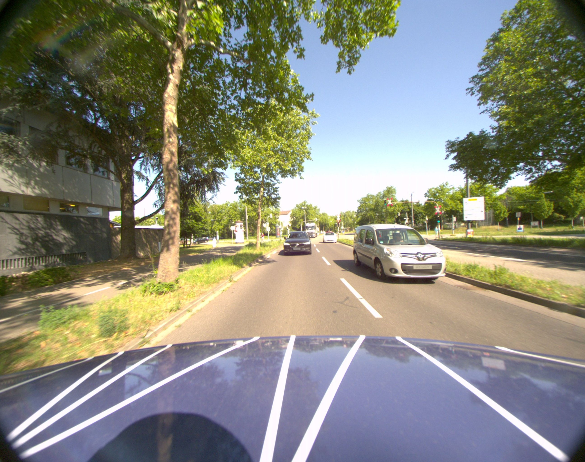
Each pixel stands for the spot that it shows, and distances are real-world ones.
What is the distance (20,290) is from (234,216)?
74.3 meters

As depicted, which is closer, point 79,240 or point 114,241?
point 79,240

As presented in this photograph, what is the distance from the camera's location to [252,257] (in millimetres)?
12424

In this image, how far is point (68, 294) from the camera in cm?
640

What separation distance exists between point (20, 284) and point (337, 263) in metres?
11.5

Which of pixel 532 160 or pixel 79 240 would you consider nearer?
pixel 79 240

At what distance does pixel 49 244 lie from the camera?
11.0 meters

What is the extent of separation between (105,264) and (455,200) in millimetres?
68973

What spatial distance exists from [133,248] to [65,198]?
4197mm

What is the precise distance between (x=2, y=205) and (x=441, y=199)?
2904 inches

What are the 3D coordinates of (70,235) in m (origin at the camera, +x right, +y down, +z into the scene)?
(-13.09, 0.15, 12.06)

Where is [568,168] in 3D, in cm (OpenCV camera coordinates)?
(1811, -425, 1353)

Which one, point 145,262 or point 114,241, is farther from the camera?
point 114,241

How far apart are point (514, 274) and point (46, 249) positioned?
2128 cm

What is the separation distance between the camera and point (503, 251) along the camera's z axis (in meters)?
14.2

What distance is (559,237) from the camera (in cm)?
2352

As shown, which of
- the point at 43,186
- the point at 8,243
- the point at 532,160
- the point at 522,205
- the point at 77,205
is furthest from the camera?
the point at 522,205

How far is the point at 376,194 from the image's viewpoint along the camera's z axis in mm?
66659

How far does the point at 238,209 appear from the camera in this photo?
79.5 metres

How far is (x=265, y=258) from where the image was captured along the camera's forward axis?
13.3 m

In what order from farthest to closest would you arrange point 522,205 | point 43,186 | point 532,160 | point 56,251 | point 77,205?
point 522,205 > point 532,160 > point 77,205 > point 56,251 > point 43,186

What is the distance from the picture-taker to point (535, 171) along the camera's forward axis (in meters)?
18.0

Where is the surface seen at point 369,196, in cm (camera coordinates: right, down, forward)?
(2789, -1334, 7530)
